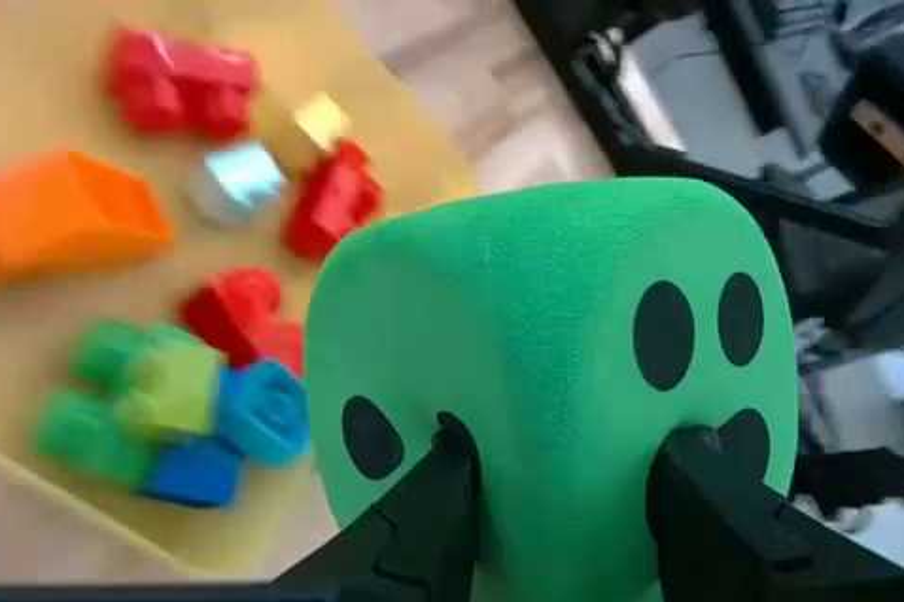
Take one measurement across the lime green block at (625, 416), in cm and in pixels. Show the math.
True span ≈ 9.8 cm
Endpoints: (316, 451), (796, 398)
Apparent span = √((796 - 316)² + (451 - 398)²) = 483 px
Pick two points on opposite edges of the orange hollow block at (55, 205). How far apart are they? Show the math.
True span ≈ 4.5 cm
Endpoints: (50, 154), (62, 271)
Apparent span = √((62 - 50)² + (271 - 154)²) = 118 px
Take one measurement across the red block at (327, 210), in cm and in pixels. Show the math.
True span ≈ 6.0 cm
Endpoints: (291, 249), (365, 170)
Apparent span = √((365 - 291)² + (249 - 170)²) = 108 px
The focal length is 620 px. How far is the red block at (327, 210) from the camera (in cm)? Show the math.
Depth = focal length × true span / apparent span = 620 × 6.0 / 108 = 34.4 cm
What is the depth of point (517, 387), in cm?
8.6
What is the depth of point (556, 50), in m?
0.58
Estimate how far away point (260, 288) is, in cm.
28.3
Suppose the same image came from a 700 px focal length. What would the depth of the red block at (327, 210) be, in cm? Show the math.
Depth = focal length × true span / apparent span = 700 × 6.0 / 108 = 38.9 cm
